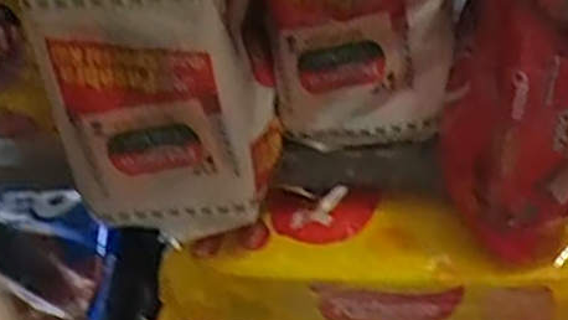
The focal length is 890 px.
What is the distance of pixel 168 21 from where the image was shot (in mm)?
321

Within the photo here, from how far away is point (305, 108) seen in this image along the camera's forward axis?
388 mm

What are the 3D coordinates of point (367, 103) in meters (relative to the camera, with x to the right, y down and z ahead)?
(0.036, -0.025, 0.384)

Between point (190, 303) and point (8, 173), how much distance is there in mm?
108

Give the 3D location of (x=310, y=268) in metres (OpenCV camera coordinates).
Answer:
(0.012, 0.048, 0.387)

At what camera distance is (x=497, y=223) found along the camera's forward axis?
0.346 m

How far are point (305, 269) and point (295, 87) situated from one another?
8.0 centimetres

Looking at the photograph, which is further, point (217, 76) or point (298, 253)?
point (298, 253)

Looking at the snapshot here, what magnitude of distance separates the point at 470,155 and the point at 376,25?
0.070m

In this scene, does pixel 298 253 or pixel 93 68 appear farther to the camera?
pixel 298 253

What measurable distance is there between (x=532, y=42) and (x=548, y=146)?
0.045 metres

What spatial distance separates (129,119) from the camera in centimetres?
34.9

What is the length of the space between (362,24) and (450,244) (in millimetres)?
105

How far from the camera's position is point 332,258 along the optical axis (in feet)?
1.266

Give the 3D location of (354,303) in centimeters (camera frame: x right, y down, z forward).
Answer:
(3.1, 6.4, 39.1)

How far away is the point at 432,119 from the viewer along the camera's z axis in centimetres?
38.6

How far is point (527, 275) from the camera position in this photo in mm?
365

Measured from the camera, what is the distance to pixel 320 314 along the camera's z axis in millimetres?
400

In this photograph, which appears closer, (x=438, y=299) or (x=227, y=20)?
(x=227, y=20)

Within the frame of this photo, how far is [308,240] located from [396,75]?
85 mm

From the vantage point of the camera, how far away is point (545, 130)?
0.312 metres
